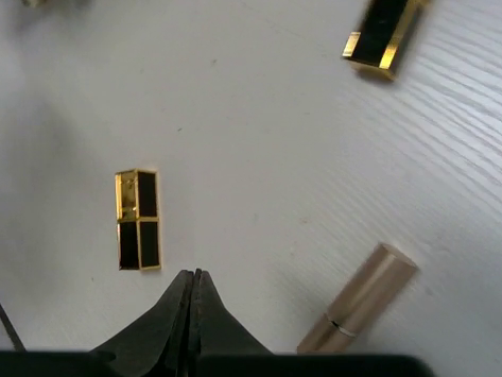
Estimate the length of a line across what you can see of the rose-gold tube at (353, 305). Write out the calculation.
True size ≈ 2.4 cm
Edge pixels: (338, 293), (374, 321)
Apparent size = sqrt((374 - 338)^2 + (321 - 293)^2) = 46 px
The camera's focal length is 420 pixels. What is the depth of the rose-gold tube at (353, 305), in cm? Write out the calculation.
Depth = focal length * true size / apparent size = 420 * 2.4 / 46 = 21.9 cm
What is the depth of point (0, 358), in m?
0.034
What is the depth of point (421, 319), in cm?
21.1
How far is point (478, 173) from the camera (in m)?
0.196
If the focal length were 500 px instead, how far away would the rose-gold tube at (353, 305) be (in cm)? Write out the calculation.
Depth = focal length * true size / apparent size = 500 * 2.4 / 46 = 26.1 cm
